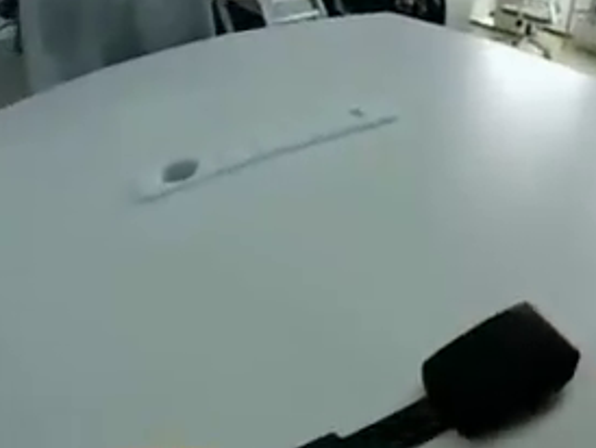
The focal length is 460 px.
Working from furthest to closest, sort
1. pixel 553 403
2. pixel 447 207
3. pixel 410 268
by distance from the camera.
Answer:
1. pixel 447 207
2. pixel 410 268
3. pixel 553 403

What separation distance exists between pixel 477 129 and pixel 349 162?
16.3cm

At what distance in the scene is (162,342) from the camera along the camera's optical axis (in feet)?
0.92

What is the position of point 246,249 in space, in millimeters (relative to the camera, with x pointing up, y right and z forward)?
(-18, -39, 347)

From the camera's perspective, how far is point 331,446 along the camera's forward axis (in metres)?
0.21

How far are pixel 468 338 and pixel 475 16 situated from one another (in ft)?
14.33

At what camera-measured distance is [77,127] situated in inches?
23.30

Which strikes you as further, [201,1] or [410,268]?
[201,1]

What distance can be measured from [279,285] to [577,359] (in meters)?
0.20

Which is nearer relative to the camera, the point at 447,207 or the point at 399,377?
the point at 399,377

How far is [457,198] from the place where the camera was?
0.38 meters

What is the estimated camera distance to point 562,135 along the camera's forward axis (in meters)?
0.47

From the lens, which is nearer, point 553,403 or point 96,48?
point 553,403

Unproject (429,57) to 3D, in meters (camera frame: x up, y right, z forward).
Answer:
(0.283, 0.207, 0.717)

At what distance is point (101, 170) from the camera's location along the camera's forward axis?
0.48 m

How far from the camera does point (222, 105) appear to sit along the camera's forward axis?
22.93 inches

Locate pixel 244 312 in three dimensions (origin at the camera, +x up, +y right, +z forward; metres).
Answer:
(-0.056, -0.036, 0.296)

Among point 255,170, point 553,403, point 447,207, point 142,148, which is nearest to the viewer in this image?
point 553,403

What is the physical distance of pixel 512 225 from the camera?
0.34m

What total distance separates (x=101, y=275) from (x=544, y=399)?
1.056 ft

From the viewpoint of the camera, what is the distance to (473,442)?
0.20 m

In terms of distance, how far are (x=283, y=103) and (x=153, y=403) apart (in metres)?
0.41

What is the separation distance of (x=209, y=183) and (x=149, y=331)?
6.93 inches
